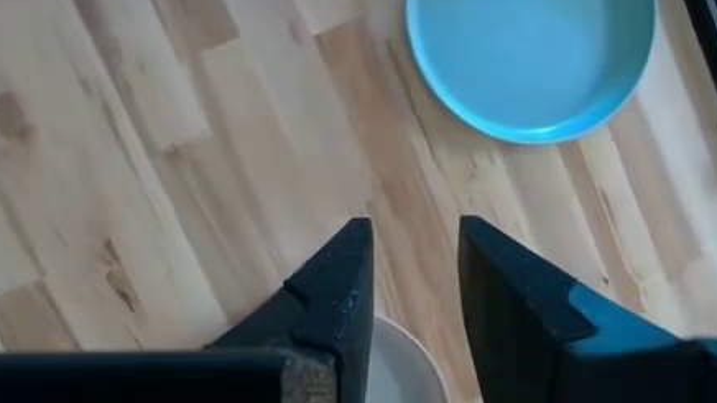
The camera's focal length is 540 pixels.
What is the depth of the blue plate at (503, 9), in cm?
40.1
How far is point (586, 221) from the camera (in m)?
0.40
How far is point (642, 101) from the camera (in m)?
0.41
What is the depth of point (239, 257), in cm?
36.3
